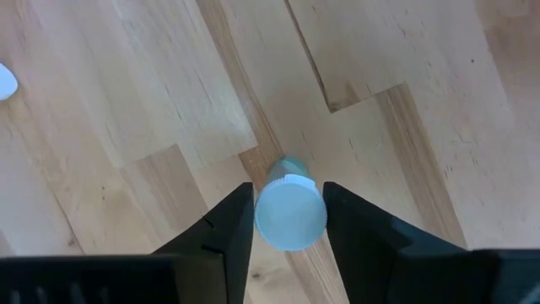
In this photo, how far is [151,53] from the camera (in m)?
0.155

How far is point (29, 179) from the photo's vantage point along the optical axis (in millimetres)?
172

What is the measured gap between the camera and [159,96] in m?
0.158

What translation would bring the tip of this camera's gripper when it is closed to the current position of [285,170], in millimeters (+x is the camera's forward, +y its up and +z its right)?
(9, 10, -3)

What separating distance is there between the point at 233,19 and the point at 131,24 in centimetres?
5.9

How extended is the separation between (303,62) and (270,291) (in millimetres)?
140

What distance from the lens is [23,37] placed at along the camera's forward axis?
15.9 centimetres

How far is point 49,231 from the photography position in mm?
176

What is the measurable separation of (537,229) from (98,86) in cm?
26.5

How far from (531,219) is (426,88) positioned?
9.6 centimetres

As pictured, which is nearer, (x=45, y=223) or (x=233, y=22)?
(x=233, y=22)

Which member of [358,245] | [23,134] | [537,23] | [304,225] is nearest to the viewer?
[358,245]

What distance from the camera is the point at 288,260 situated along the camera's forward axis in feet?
0.547

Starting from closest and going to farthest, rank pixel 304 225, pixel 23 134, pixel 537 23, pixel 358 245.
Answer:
pixel 358 245, pixel 304 225, pixel 537 23, pixel 23 134

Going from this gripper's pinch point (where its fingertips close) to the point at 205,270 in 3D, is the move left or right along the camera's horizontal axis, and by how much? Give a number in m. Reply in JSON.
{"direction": "left", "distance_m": 0.021}

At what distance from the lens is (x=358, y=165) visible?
0.156 meters

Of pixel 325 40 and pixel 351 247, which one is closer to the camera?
pixel 351 247

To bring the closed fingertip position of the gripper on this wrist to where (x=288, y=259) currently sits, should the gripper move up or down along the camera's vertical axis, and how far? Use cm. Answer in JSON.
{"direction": "down", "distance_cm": 4.9}

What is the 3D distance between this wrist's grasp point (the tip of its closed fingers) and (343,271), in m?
0.033

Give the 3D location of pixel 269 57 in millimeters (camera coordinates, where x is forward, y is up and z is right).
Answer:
(151, 50, 1)

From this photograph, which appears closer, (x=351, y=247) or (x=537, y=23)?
(x=351, y=247)

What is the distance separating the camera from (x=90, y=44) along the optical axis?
157mm

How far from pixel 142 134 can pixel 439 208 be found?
0.178 metres

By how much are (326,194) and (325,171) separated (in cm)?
5.2

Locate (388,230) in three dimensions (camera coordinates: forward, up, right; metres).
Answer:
(0.068, -0.020, 0.030)

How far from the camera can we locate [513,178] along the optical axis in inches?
5.91

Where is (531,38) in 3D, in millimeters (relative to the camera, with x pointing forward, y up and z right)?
(140, 57, 136)
